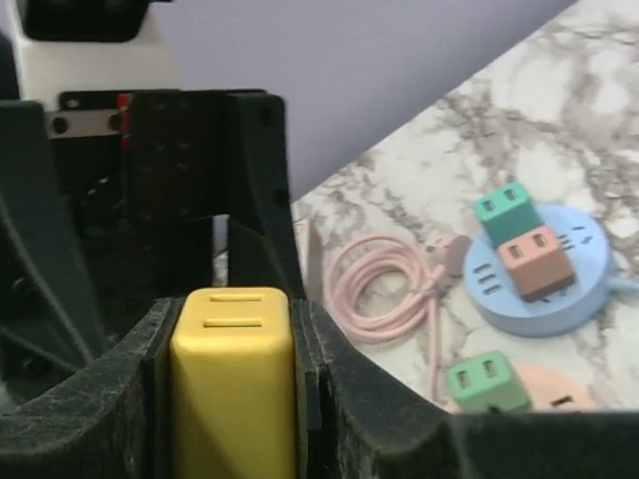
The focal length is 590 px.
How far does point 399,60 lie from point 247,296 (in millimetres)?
631

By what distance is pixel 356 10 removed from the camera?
0.666 m

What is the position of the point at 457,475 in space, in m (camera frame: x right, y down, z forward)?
(0.008, 0.014, 0.035)

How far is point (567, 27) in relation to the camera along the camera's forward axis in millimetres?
672

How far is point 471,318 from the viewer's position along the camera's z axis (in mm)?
504

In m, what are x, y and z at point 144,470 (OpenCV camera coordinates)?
(-0.024, 0.031, 0.078)

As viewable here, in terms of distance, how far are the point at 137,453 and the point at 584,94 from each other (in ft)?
2.025

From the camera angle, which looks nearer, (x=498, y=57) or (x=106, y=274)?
(x=106, y=274)

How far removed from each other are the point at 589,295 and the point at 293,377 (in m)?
0.377

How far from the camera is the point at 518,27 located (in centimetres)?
73.6

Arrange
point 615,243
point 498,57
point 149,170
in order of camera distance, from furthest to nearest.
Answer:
point 498,57 → point 615,243 → point 149,170

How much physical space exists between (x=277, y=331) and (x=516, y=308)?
14.66 inches

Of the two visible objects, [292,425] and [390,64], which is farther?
[390,64]

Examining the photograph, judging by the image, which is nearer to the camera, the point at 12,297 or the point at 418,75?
the point at 12,297

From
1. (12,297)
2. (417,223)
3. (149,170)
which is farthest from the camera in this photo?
(417,223)

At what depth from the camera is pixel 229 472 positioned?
10.9 centimetres

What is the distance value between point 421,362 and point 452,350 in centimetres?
2.8

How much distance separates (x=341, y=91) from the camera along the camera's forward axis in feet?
2.359

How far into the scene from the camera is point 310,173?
77.0cm

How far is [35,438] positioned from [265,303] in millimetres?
74

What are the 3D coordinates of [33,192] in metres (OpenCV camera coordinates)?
(-0.087, -0.014, 0.171)

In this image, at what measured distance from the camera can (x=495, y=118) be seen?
64.1 cm

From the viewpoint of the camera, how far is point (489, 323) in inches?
19.28
